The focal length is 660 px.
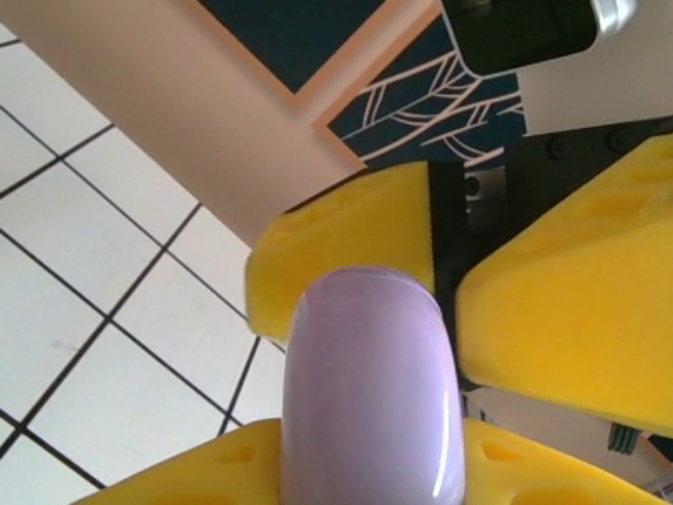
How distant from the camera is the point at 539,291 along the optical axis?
89 millimetres

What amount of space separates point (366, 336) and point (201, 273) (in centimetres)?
46.4

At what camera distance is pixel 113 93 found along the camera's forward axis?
62.9cm

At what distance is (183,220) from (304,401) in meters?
0.50

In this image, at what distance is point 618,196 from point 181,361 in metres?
0.38

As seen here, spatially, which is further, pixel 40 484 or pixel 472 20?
pixel 40 484

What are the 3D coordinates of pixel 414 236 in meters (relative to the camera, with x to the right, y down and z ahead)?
(0.020, -0.004, 0.164)

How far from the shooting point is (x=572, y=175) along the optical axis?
161mm

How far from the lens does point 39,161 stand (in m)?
0.47

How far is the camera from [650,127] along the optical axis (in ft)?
0.49

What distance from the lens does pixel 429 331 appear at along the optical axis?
0.246 ft

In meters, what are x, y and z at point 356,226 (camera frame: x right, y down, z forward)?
(0.005, -0.006, 0.153)

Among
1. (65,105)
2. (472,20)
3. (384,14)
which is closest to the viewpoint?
(472,20)

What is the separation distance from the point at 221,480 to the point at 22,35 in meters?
0.65

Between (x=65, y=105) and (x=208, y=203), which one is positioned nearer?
(x=65, y=105)

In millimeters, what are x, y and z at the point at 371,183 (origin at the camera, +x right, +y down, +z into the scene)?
(9, -17, 164)

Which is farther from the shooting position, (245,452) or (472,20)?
(472,20)

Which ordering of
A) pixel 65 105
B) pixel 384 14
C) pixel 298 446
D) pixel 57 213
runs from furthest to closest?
1. pixel 384 14
2. pixel 65 105
3. pixel 57 213
4. pixel 298 446

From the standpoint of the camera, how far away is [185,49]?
0.61m

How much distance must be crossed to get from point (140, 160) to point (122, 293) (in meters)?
0.16

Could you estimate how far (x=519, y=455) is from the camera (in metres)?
0.08

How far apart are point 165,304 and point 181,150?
8.97 inches

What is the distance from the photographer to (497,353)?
91mm
